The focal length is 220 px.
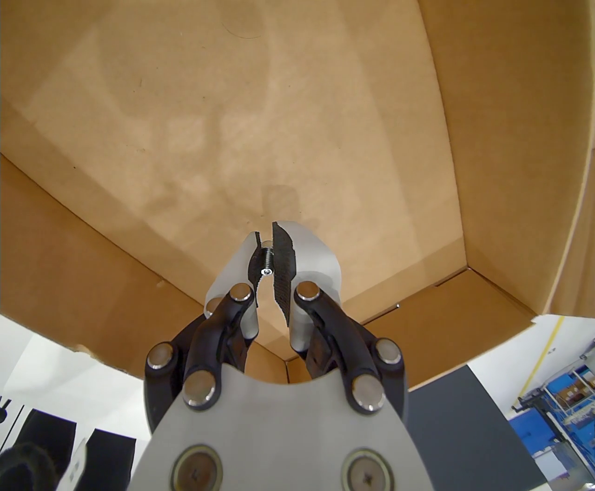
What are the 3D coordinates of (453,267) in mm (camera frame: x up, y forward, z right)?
(-27, 192, 151)

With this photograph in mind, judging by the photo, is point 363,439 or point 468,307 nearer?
point 363,439

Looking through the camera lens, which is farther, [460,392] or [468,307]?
[460,392]

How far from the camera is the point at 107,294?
4.47 inches

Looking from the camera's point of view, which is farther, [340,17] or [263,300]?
[263,300]

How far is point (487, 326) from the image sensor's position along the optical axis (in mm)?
161

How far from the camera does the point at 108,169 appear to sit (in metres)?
0.11

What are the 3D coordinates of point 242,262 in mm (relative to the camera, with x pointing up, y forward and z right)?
(-12, 104, -20)

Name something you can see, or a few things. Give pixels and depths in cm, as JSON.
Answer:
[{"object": "small screw", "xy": [267, 262], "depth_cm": 12.2}]

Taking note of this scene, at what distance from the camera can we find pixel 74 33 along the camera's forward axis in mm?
81

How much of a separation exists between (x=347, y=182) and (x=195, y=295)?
0.13 meters

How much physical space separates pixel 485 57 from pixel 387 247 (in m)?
0.12

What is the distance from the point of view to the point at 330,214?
0.481 feet

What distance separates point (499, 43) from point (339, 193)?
94 mm

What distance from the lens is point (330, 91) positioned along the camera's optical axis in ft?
0.36

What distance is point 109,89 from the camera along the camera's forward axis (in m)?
0.10

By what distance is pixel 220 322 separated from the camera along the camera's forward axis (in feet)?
0.25

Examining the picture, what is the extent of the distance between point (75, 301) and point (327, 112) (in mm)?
151
